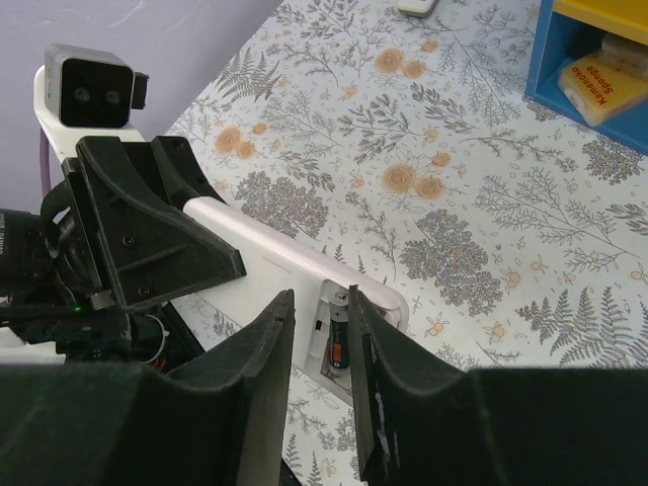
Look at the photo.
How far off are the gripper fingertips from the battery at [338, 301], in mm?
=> ~12 mm
